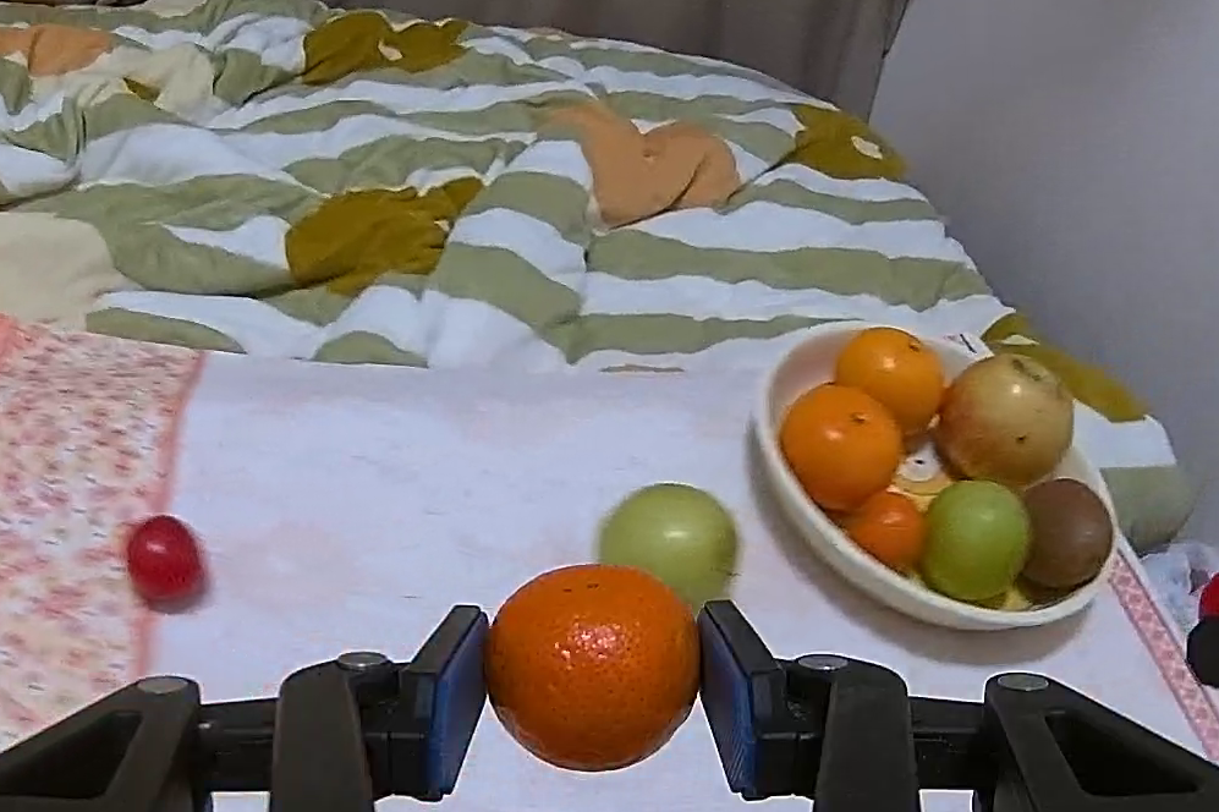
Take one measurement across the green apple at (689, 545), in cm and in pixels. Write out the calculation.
True size: about 5.1 cm
Edge pixels: (617, 507), (735, 570)
Apparent size = sqrt((735 - 617)^2 + (570 - 507)^2) = 134 px
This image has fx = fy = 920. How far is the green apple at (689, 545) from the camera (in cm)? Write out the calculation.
Depth = focal length * true size / apparent size = 920 * 5.1 / 134 = 35.0 cm
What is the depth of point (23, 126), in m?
0.80
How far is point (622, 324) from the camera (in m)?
0.82
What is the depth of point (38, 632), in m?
0.29
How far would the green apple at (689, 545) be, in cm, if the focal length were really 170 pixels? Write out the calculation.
Depth = focal length * true size / apparent size = 170 * 5.1 / 134 = 6.5 cm
